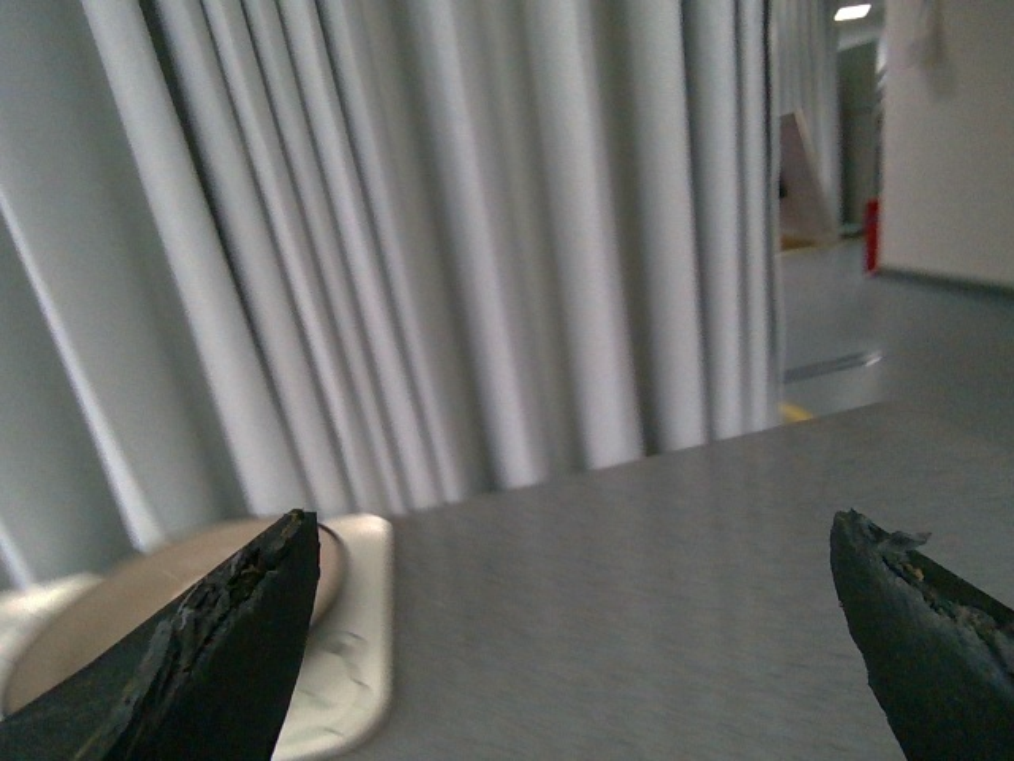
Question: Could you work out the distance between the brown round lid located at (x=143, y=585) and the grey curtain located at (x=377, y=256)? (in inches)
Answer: 13.5

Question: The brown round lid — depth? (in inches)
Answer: 20.9

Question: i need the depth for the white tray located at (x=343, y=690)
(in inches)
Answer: 17.0

